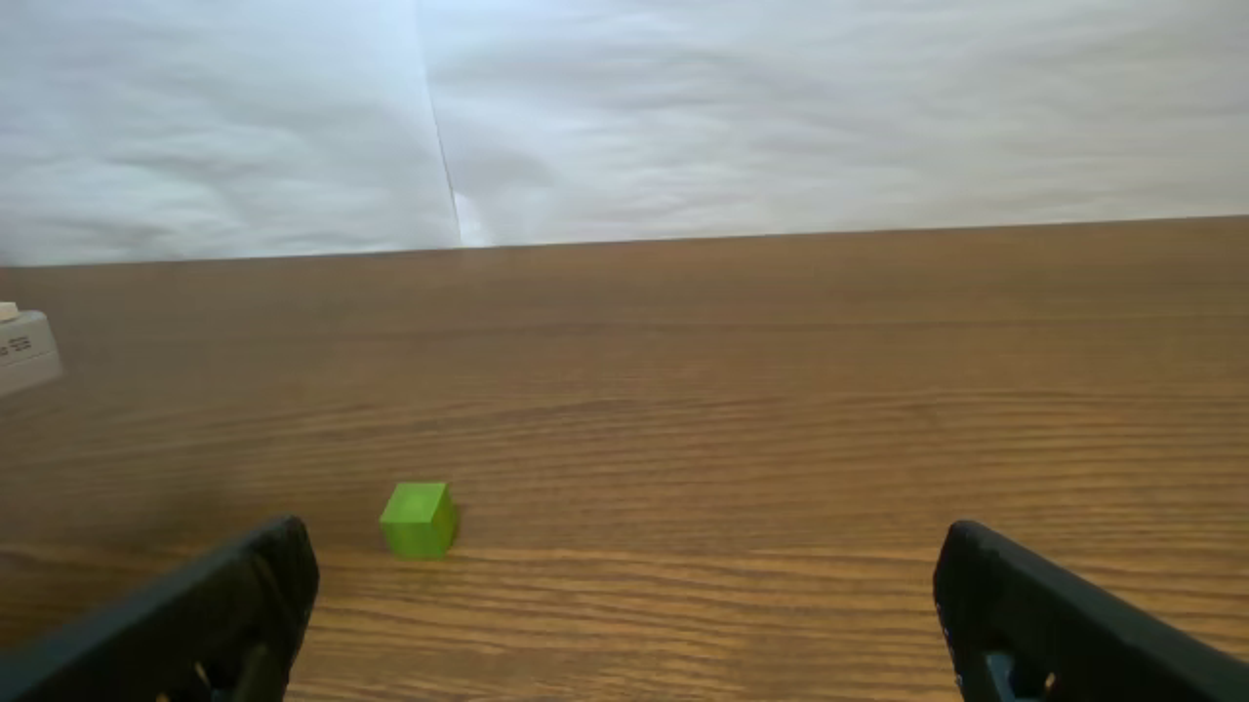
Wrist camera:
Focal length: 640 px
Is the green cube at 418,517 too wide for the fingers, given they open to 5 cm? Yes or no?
no
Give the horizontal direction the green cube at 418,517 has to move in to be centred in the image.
right
